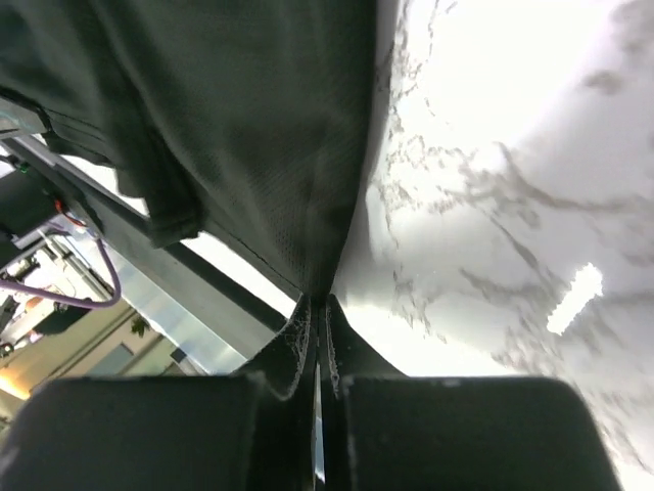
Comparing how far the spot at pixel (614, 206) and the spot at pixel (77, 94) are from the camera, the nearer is the spot at pixel (614, 206).
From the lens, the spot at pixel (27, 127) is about 8.6 in away.
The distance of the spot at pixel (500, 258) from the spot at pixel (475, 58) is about 1.8 in.
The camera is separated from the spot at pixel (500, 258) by 3.6 in.
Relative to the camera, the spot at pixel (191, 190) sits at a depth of 7.1 in.
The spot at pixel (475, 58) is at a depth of 2.6 in.
